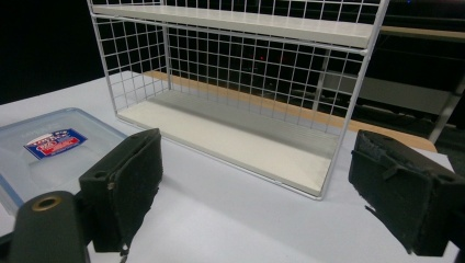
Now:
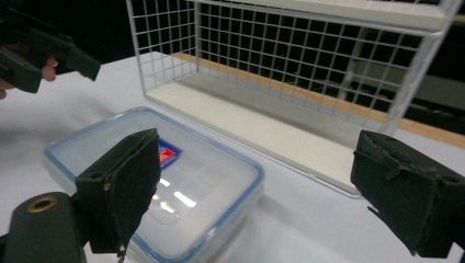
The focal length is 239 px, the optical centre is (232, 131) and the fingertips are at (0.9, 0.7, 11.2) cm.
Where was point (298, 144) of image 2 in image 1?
[265, 153]
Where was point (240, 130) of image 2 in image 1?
[210, 144]
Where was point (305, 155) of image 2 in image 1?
[272, 163]
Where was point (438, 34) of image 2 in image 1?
[365, 51]
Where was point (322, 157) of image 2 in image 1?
[289, 164]
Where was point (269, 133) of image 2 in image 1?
[237, 144]
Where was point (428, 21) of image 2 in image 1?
[358, 41]
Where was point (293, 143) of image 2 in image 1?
[260, 152]
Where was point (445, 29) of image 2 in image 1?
[370, 46]
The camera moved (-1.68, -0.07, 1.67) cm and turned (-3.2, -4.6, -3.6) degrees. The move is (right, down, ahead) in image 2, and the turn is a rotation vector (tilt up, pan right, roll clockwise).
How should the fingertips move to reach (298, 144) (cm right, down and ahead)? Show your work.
Same point in image 1: (265, 153)
Lens distortion: small, but there's too little parallax to triangulate reliably
Depth by eye ~ 34.7 cm
Right of the camera = (x - centre x) * depth / focal length = (298 - 232) * 34.7 / 239 = 9.6 cm
Down from the camera = (y - centre y) * depth / focal length = (144 - 131) * 34.7 / 239 = 1.9 cm
From the fingertips = (right, down, depth) - fingertips = (9.6, 1.9, 34.7) - (0.9, 0.7, 11.2) = (8.7, 1.2, 23.5) cm
If I closed now, would that point be between the fingertips? no
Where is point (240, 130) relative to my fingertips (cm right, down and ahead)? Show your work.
Same point in image 1: (210, 144)
Lens distortion: small, but there's too little parallax to triangulate reliably
Depth by eye ~ 36.9 cm
Right of the camera ~ 1.3 cm
Down from the camera ~ 0.0 cm
From the fingertips = (right, down, depth) - fingertips = (1.3, 0.0, 36.9) - (0.9, 0.7, 11.2) = (0.4, -0.7, 25.7) cm
If I closed now, would that point be between the fingertips? no
